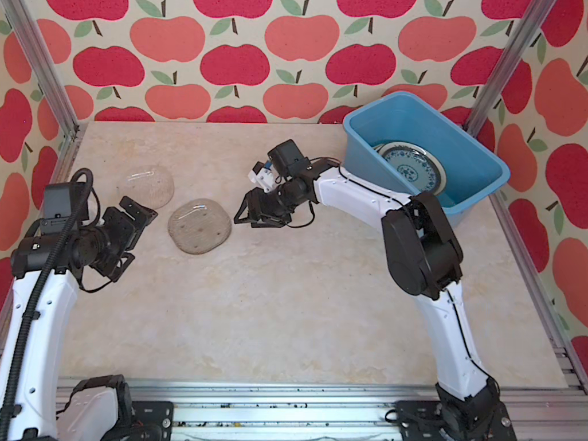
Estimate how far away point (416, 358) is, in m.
0.813
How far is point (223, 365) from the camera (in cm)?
82.3
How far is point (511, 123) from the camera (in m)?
1.101
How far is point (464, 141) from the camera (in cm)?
96.8
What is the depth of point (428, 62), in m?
1.111
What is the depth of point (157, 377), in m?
0.819
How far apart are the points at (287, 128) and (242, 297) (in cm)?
52.2
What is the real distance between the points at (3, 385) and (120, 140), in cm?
85.0
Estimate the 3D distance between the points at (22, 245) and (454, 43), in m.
1.055
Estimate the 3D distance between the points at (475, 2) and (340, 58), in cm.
33.1
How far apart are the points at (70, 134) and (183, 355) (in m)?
0.752
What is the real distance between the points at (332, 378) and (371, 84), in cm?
74.9
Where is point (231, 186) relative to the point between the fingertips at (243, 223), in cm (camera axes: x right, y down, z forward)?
-3.4, -8.0, 12.5
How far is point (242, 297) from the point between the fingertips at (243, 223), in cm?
16.2
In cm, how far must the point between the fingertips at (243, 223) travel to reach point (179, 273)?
18.3
